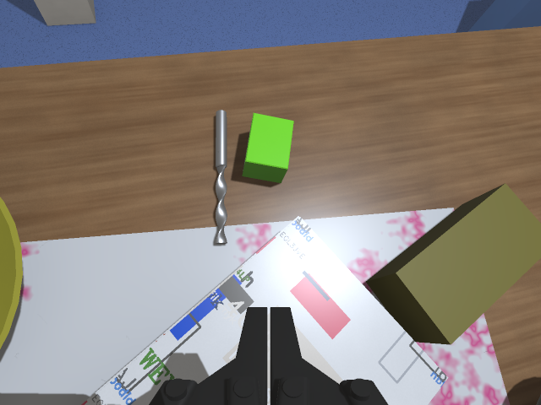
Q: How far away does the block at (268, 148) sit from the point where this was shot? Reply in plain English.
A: I'd say 22.5 cm.
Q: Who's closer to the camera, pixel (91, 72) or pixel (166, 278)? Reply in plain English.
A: It looks like pixel (166, 278) is nearer.
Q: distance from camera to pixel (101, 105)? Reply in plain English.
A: Maybe 24.4 cm.
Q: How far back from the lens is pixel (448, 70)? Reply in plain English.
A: Close to 30.0 cm.
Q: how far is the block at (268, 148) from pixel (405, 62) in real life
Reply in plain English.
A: Around 15.3 cm, point to point.
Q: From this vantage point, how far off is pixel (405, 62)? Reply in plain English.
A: The depth is 29.6 cm.
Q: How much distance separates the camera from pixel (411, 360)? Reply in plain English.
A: Approximately 19.6 cm.
